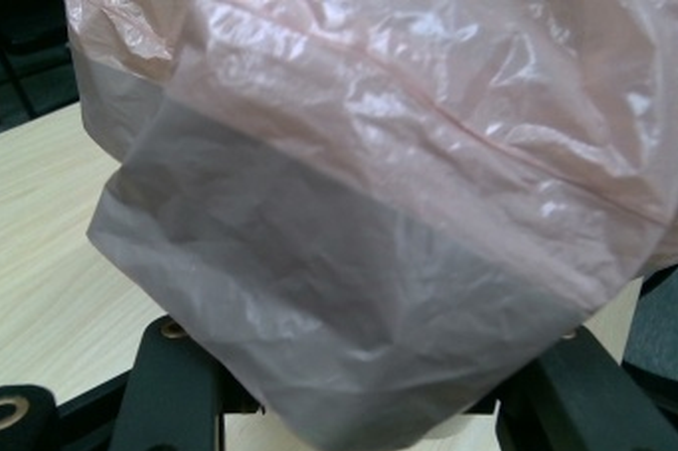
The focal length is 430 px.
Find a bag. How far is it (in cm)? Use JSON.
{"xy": [394, 191], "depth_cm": 5.8}
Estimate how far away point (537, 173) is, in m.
0.059
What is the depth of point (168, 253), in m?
0.073
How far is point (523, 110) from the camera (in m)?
0.061
